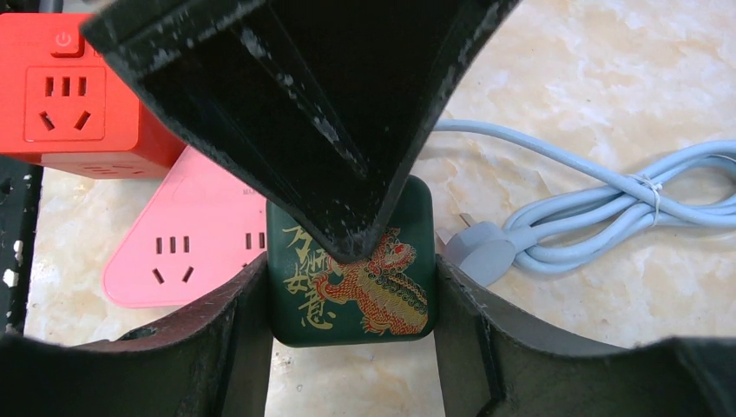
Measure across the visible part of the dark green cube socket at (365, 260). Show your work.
Physical size ≈ 5.5 cm
Endpoints: (269, 267), (435, 256)
Size in the image = √((435 − 269)² + (267 − 256)²) = 166 px
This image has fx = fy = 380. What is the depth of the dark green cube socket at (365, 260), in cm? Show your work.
Distance = focal length × physical size / size in the image = 380 × 5.5 / 166 = 12.6 cm
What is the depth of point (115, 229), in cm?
21.6
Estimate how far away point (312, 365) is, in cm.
19.1
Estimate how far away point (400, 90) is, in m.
0.075
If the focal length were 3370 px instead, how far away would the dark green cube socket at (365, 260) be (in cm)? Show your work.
Distance = focal length × physical size / size in the image = 3370 × 5.5 / 166 = 111.7 cm
